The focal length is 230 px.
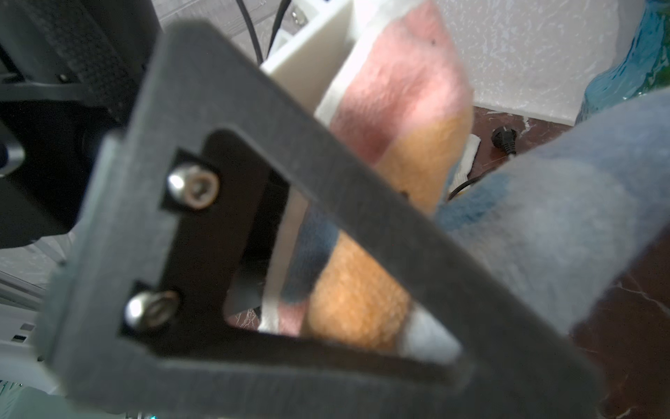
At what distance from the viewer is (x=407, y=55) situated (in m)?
0.061

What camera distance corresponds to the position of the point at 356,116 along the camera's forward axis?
6.3 centimetres

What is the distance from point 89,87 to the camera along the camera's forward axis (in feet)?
0.306

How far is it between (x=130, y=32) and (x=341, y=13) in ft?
0.296

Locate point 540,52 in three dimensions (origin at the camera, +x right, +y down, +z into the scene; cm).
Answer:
(37.4, -26.1, 41.3)

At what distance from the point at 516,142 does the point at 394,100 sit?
1.599 feet

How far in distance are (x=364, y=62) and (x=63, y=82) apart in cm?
11.9

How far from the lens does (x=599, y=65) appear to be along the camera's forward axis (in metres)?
0.363

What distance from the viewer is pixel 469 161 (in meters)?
0.428

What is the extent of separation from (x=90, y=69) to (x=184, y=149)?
0.088 metres

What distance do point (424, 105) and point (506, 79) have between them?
0.585 meters

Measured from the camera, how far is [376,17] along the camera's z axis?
64 millimetres

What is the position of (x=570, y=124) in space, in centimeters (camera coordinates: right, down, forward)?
(41.6, -13.8, 40.3)

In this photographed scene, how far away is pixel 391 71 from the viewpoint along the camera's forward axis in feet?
0.200

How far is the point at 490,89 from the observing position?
520 millimetres

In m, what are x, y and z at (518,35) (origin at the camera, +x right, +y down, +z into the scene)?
(0.345, -0.297, 0.426)

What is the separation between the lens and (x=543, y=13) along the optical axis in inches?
15.02

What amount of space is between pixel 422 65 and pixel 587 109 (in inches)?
15.41
